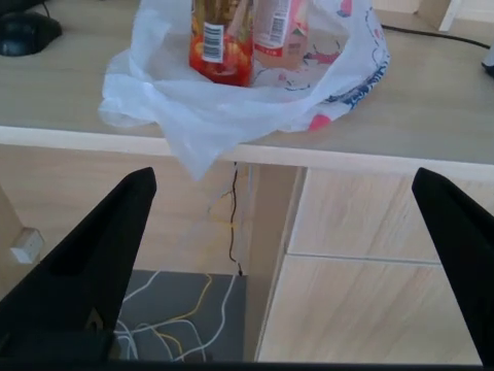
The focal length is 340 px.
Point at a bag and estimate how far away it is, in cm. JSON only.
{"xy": [213, 116], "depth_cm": 24.9}
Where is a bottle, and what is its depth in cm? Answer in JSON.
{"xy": [222, 17], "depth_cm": 29.7}
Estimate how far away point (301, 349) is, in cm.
57.3
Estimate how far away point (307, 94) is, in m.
0.29
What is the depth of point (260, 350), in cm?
57.9
